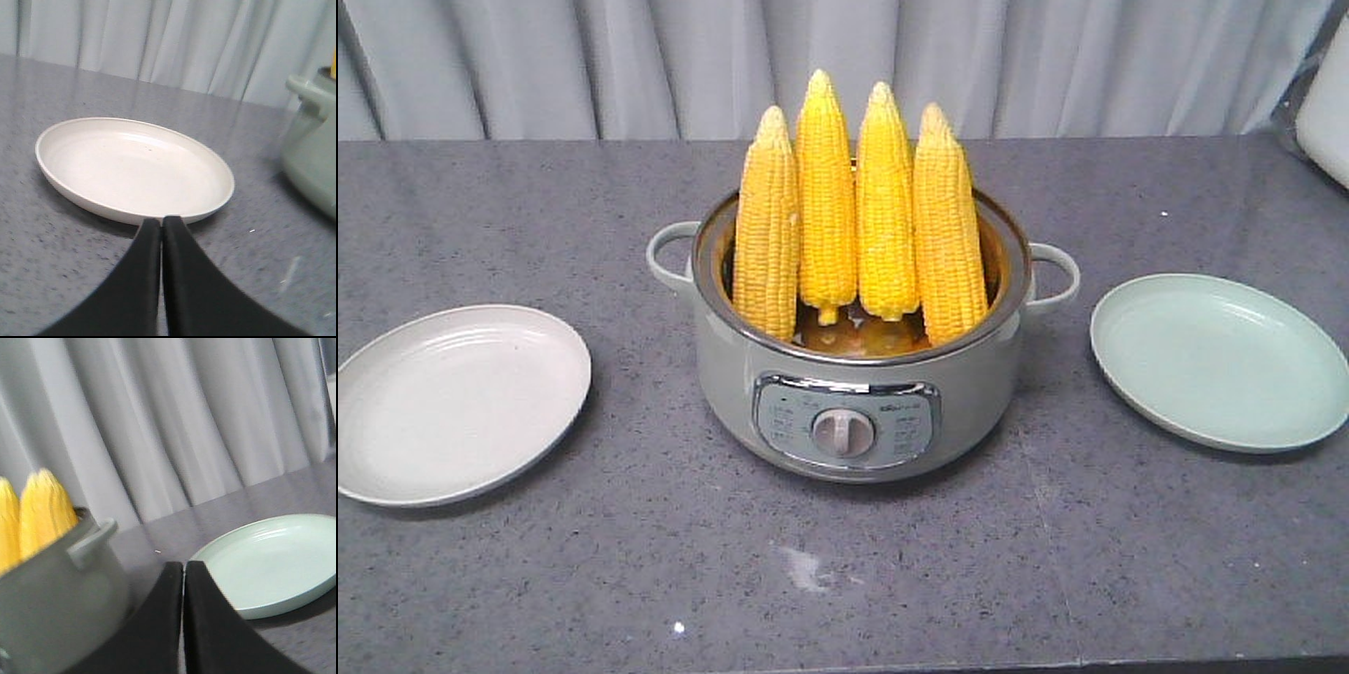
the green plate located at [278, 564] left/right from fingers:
right: 0.112 m
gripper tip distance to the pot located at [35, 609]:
0.258 m
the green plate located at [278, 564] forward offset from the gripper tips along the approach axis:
0.252 m
